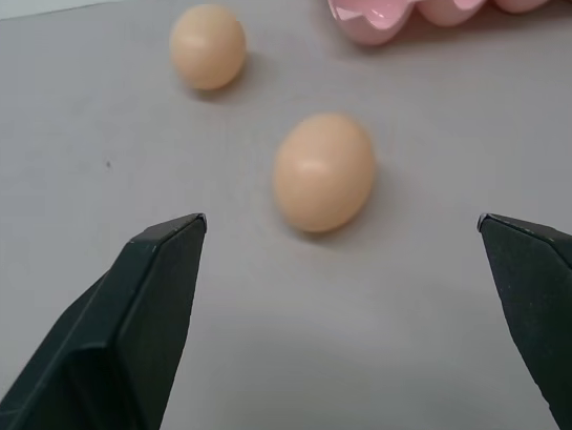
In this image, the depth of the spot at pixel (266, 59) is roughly 24.1 cm.
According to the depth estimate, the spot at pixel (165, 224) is 9.3 cm from the camera.
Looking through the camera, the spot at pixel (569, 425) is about 6.8 cm away.
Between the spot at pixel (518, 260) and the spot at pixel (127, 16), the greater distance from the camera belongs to the spot at pixel (127, 16).
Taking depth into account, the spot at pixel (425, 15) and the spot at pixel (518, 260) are 19.0 cm apart.
